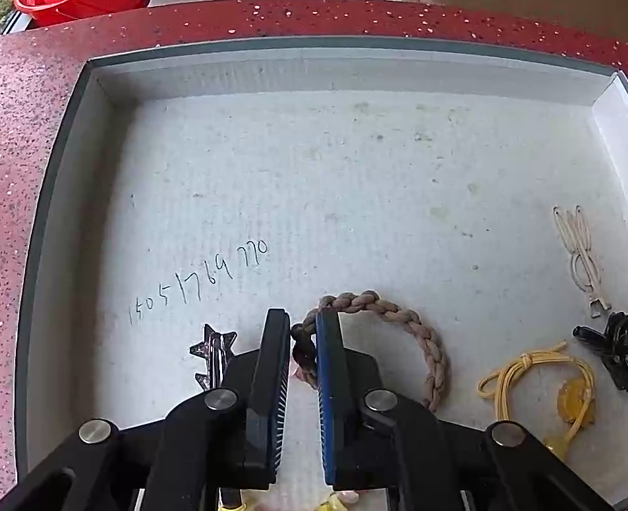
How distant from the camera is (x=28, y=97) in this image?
0.190 m

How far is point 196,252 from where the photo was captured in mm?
159

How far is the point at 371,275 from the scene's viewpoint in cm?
15.8

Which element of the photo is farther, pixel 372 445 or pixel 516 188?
pixel 516 188

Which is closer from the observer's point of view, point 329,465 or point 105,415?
point 329,465

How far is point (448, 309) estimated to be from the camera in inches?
6.07

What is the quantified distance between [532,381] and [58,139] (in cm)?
21.9

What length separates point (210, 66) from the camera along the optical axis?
6.58 inches

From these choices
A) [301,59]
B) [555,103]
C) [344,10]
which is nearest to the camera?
[301,59]

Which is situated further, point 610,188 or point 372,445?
point 610,188

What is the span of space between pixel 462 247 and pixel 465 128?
6.4 centimetres

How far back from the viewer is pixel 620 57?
0.727 ft

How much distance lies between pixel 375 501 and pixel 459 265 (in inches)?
3.90

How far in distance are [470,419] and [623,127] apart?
177 millimetres

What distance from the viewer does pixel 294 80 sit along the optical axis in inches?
7.08

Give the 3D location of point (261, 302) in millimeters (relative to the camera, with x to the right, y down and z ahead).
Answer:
(-20, 18, 153)

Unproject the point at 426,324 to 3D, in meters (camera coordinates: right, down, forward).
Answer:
(0.043, 0.027, 0.152)

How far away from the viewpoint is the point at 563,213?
0.559 feet

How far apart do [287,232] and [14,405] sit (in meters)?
0.125

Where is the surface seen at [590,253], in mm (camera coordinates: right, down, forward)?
(134, 2, 165)

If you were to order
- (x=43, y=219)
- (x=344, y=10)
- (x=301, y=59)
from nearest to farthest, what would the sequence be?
1. (x=43, y=219)
2. (x=301, y=59)
3. (x=344, y=10)

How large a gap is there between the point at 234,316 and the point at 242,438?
0.078 metres

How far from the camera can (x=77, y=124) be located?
15.0 centimetres
